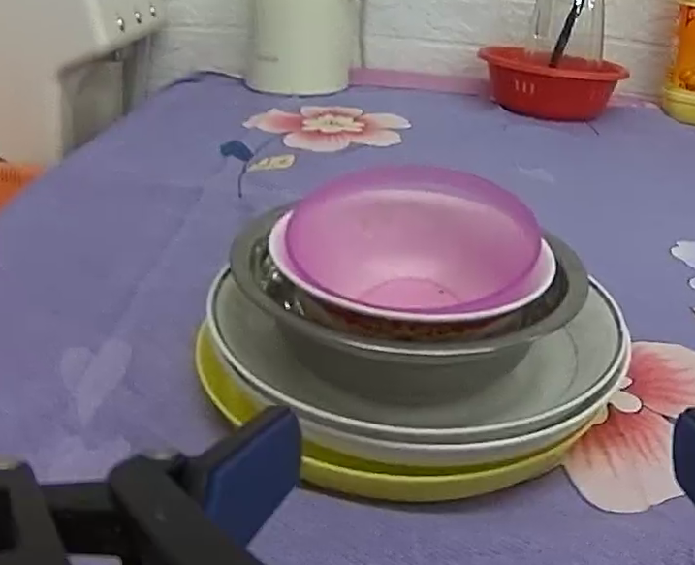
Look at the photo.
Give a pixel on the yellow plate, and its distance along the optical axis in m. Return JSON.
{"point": [425, 476], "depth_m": 0.238}
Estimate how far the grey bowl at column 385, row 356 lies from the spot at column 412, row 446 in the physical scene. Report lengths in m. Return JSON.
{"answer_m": 0.030}
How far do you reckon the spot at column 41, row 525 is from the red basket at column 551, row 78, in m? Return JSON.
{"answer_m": 0.760}
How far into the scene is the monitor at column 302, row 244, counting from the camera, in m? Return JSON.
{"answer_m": null}
